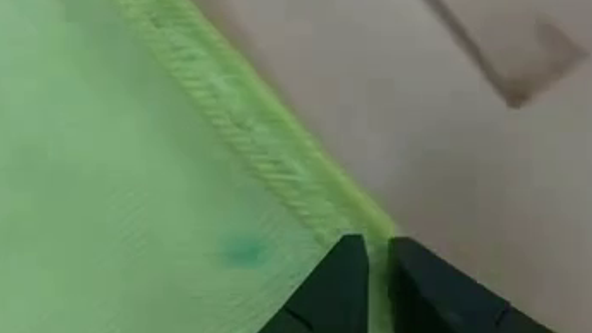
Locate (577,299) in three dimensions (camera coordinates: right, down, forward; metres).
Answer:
(0.054, 0.026, 0.104)

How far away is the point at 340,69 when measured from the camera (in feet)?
0.390

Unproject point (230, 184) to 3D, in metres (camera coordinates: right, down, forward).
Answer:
(-0.014, 0.004, 0.121)

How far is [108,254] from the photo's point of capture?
0.130 m

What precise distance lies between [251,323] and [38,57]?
83 millimetres

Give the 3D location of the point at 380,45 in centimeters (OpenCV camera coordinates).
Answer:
(1.8, -2.5, 11.6)

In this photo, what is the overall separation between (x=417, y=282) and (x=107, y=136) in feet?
0.272

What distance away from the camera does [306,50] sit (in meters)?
0.121

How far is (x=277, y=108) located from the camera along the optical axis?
0.117 metres

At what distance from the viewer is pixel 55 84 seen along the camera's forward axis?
13.9 cm

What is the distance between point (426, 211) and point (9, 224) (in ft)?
0.331

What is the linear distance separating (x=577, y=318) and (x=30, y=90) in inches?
5.25

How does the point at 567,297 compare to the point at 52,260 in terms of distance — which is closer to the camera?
the point at 567,297

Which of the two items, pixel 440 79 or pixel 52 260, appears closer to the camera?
pixel 440 79

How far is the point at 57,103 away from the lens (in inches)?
5.44

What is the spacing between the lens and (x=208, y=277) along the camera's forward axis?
122mm

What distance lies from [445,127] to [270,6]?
0.047 m

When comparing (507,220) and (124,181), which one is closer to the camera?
(507,220)

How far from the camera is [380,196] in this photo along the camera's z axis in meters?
0.116

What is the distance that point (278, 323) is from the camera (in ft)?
0.229

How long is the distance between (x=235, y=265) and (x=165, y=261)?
0.056 feet
